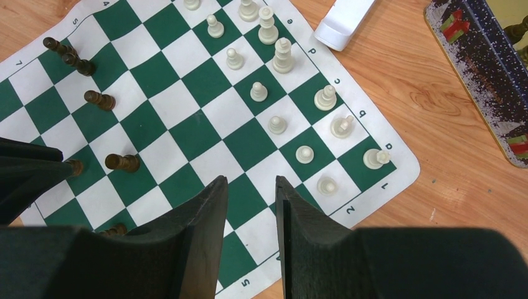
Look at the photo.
(1) The dark pawn at (84,68): still ahead of the fingertips after they advance 90 millimetres in the direction they face? (Y/N)
Solution: Y.
(2) If we only count the gripper's forward direction, how far is the board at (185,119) from the fingertips? Give it in millimetres. No need to be exact. Don't use digits.
Solution: One hundred three millimetres.
(3) Is the board on the gripper's right or left side?
Solution: Left.
(4) distance from fingertips to the brown pawn at (127,163)? Give it in millimetres. No need to be exact. Don't use digits.
Solution: One hundred forty-three millimetres.
(5) Left of the end effector or right of it, where's the dark pawn at (84,68)?
Solution: Left.
